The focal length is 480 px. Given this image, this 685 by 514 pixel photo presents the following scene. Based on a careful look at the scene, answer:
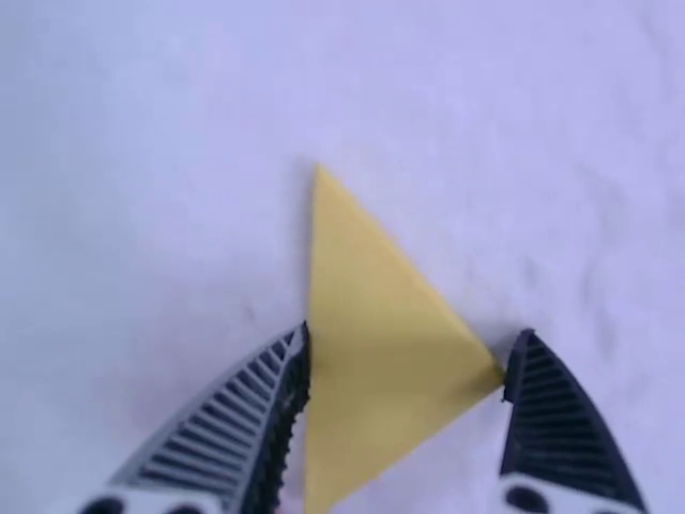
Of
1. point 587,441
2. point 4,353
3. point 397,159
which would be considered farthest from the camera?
point 4,353

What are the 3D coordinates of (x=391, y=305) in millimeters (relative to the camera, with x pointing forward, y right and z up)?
(113, 11, -11)

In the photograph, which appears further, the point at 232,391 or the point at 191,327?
the point at 191,327

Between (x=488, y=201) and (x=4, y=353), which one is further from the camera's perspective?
(x=4, y=353)

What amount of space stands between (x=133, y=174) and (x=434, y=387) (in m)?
0.09

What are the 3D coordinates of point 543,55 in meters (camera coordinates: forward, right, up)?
(0.099, 0.041, 0.041)

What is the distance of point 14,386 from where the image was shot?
0.13 m

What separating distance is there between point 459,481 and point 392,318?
0.05 meters

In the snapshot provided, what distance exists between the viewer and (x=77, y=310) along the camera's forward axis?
0.12m

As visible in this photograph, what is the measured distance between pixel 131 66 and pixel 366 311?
2.99 inches

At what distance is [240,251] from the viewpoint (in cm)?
11.6

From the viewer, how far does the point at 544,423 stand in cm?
8.9

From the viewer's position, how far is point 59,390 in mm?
133

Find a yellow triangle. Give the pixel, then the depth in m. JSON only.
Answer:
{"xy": [369, 321], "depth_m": 0.115}

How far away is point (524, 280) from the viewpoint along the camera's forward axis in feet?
0.37

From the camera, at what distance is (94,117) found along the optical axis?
111 mm

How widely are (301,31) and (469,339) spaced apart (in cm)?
7.8

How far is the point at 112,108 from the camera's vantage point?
11.0 cm
